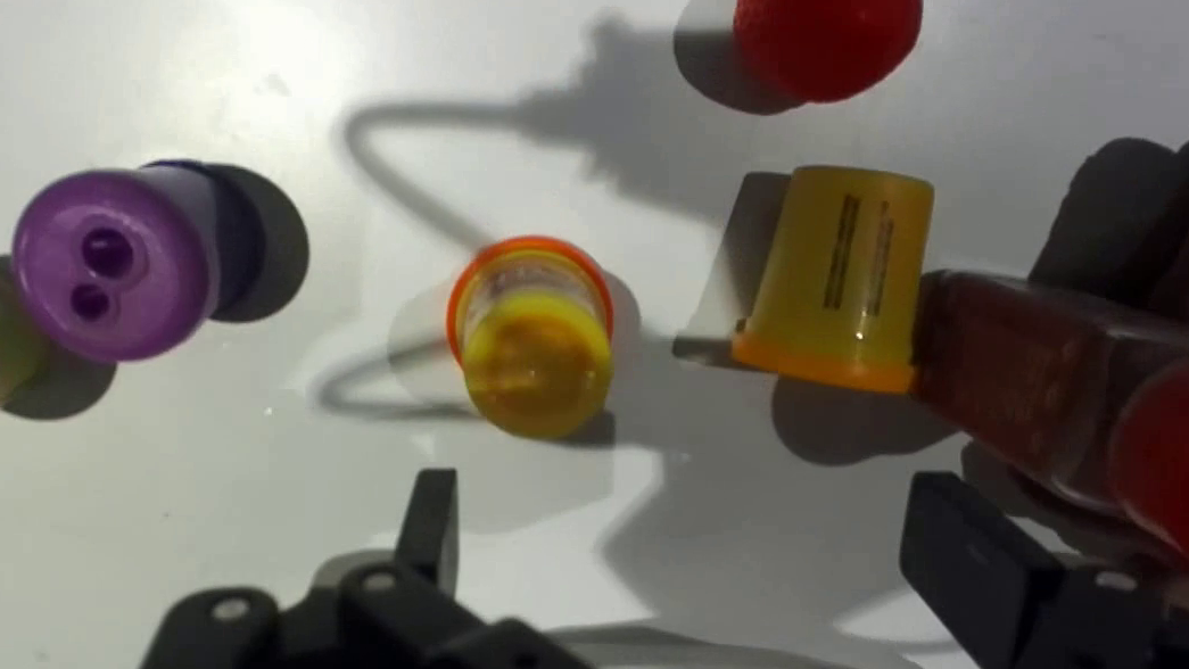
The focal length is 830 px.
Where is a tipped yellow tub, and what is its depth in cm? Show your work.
Location: (835, 272)
Endpoints: (818, 382), (846, 168)
Span in the image = sqrt((846 - 818)**2 + (382 - 168)**2) = 216 px
Actual span ~ 5.7 cm
Depth = focal length * actual span / span in the image = 830 * 5.7 / 216 = 21.9 cm
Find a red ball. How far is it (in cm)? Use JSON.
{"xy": [825, 29], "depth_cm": 20.3}
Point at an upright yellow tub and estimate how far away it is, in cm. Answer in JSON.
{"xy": [535, 356], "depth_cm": 20.2}
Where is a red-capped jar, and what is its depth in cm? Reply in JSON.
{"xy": [1035, 381], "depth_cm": 20.9}
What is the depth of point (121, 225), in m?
0.192
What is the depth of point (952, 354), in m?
0.242
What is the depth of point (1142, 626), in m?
0.104
